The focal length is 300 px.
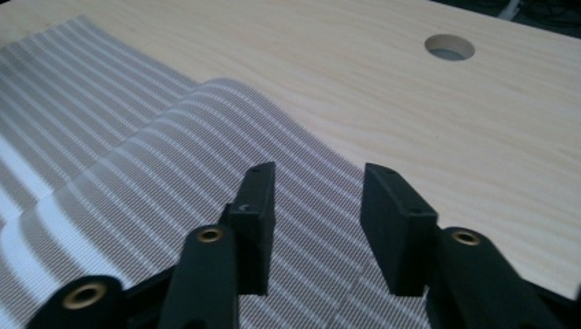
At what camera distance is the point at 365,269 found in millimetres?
179

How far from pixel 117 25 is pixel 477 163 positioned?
41.2 cm

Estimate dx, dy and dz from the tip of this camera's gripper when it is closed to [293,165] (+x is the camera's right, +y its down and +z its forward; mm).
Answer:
(-6, -6, 114)

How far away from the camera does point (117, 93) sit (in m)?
0.285

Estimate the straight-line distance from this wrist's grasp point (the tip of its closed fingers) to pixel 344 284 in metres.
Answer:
0.092

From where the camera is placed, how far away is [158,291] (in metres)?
0.063

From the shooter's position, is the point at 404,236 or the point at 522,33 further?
the point at 522,33

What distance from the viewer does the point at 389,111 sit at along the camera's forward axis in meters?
0.255

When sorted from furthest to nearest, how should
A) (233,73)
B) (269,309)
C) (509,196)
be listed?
(233,73) > (509,196) > (269,309)

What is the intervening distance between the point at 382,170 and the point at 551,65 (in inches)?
11.91

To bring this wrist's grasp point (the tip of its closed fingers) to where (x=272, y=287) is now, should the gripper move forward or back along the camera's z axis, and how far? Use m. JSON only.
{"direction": "forward", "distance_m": 0.063}

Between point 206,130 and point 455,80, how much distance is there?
9.06 inches

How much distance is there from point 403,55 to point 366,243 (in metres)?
0.205

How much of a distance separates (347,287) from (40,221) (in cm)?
20.8

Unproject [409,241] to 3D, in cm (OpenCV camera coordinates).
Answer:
(2.9, 1.9, 7.3)

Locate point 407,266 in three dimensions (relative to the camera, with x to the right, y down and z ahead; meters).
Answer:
(0.030, 0.026, 0.075)

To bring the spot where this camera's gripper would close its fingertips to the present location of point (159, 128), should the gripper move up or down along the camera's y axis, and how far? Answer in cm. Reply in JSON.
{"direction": "up", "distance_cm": 3.6}

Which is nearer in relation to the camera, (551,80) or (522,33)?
(551,80)

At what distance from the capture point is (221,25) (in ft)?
1.135

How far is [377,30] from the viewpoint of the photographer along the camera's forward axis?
0.326 m

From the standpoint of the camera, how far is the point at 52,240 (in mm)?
190

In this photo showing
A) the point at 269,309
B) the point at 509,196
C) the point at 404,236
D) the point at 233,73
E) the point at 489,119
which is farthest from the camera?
the point at 233,73

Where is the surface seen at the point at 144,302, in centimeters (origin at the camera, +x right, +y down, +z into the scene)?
(-3.0, 2.8, 6.1)

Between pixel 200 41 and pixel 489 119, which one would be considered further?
pixel 200 41

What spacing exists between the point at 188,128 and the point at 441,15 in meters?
0.308

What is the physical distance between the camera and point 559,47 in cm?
29.7

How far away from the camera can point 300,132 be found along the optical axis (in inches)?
9.66
